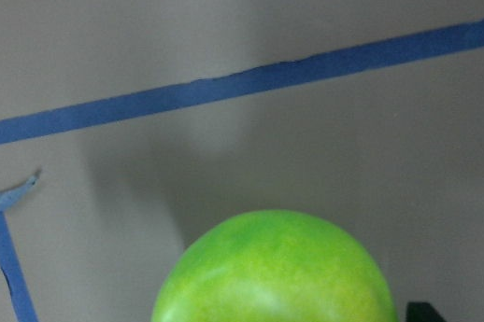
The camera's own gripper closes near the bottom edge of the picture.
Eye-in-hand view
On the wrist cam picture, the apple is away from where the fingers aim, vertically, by 1.6 cm up.
